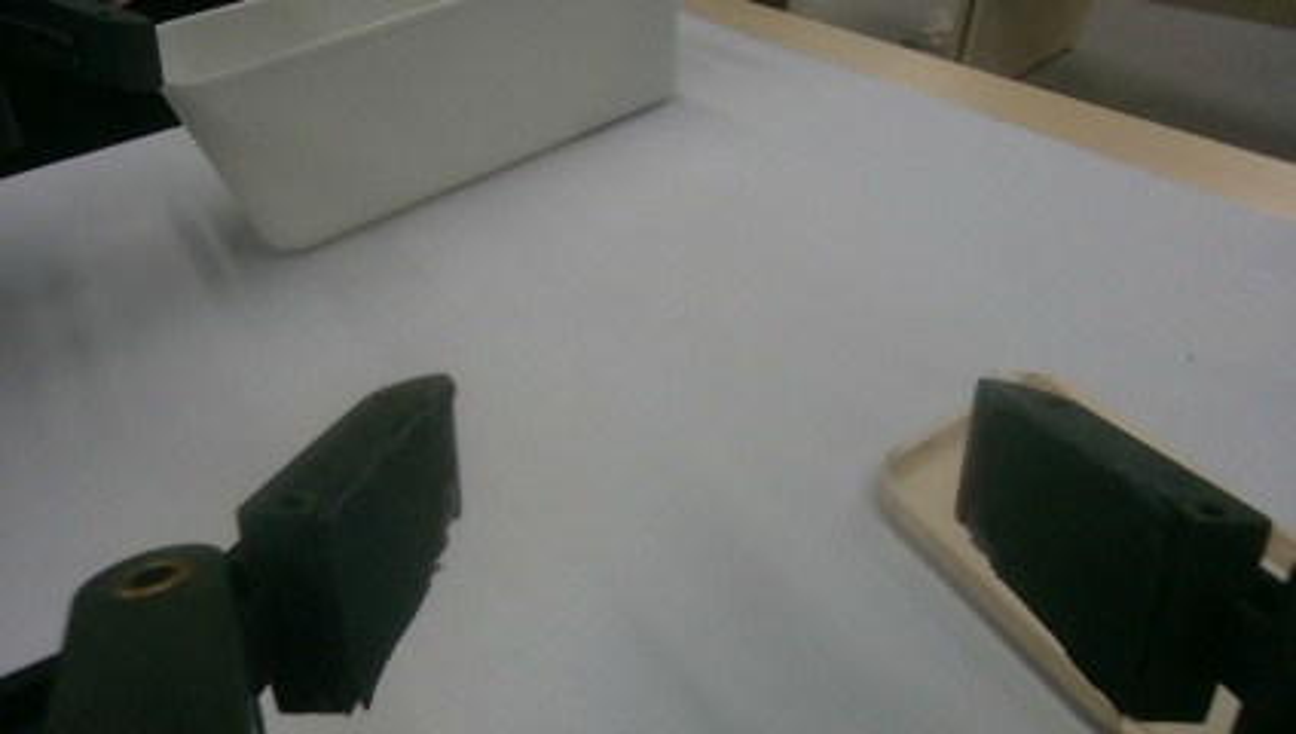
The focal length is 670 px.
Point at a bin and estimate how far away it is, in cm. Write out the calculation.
Position in the image: (429, 105)
Edges: (184, 125), (606, 125)
Size in the image = 606 − 184 = 422 px
Physical size ≈ 21.3 cm
Distance from the camera = focal length × physical size / size in the image = 670 × 21.3 / 422 = 33.8 cm
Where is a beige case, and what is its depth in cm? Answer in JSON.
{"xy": [939, 512], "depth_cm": 21.2}
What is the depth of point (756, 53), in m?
0.465
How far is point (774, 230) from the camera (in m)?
0.323
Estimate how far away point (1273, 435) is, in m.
0.219
